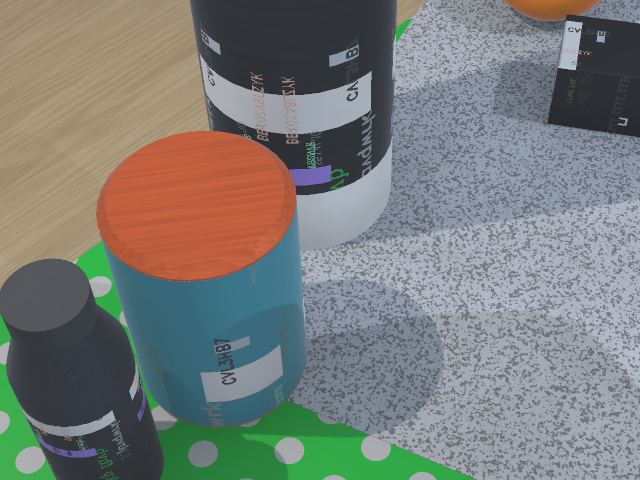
What distance separates the bottle at [77, 377] from the camera? Report lengths in mm. 346 mm
Determine the distance from the bottle at [77, 377] to the can at [208, 274]. Report lengths in mm. 56 mm
Give me the depth of the can at [208, 274]. Report lengths in mm. 355 mm
The surface at [625, 264] — depth? Report lengths in mm. 488 mm
Let me check the distance from the surface at [353, 174] to the surface at [600, 49]. Report lengths in mm. 157 mm
Please report the distance between the lens and the surface at [600, 49]. Report lengths in mm. 527 mm
What is the distance between the camera and the surface at [475, 54]? Report lengths in mm. 589 mm
Depth check: is the surface at [509, 412] in front of the surface at [84, 53] from the camera's point of view? yep
